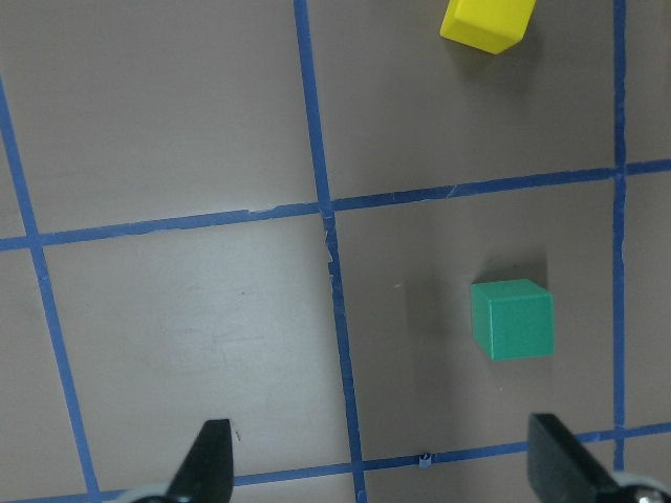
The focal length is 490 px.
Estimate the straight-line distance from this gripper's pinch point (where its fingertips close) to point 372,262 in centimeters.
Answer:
25.3

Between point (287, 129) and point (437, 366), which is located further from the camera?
point (437, 366)

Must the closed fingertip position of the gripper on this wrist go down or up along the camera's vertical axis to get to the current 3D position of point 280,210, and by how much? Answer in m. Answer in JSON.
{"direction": "up", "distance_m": 0.093}

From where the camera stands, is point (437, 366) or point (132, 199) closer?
point (132, 199)

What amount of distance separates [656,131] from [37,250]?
51.5 centimetres

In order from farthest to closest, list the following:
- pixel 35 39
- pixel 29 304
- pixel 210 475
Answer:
pixel 29 304 > pixel 35 39 > pixel 210 475

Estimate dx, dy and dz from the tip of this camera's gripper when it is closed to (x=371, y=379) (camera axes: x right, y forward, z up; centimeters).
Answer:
(1.7, 26.8, -5.4)

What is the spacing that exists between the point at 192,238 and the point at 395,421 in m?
0.240

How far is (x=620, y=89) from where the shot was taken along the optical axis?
387 millimetres

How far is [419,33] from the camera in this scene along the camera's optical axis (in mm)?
374

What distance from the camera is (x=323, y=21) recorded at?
1.217 feet

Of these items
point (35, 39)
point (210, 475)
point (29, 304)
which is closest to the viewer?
point (210, 475)

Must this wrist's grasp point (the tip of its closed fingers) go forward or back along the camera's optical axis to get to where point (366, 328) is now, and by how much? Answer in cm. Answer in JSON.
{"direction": "forward", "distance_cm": 25.9}

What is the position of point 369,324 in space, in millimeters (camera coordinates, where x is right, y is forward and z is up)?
(27, 419, -61)

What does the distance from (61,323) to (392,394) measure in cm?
29.1

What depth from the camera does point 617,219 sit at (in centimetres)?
40.7

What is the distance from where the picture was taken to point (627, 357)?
0.432 metres

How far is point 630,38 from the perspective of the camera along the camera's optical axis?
0.379m

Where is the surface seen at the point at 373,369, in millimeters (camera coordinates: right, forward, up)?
(31, 427, -102)

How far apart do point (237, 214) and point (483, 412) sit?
0.916ft

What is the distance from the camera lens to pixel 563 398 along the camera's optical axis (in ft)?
1.435

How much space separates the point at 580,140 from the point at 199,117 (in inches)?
12.02

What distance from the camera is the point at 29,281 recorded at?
403 millimetres

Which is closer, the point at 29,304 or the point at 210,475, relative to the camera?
the point at 210,475

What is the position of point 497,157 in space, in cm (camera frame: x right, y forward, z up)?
(12.9, 39.4, 7.8)

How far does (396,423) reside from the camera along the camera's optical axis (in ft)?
1.436
